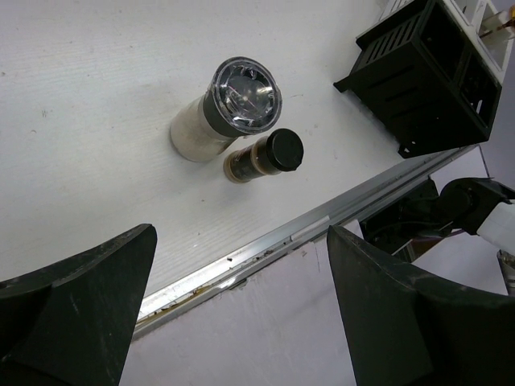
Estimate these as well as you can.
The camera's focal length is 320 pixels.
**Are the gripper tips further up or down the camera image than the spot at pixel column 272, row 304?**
up

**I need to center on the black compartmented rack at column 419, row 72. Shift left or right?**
right

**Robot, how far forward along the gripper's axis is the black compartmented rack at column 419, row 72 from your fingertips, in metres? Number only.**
0.289

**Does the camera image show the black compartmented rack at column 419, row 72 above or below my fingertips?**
above

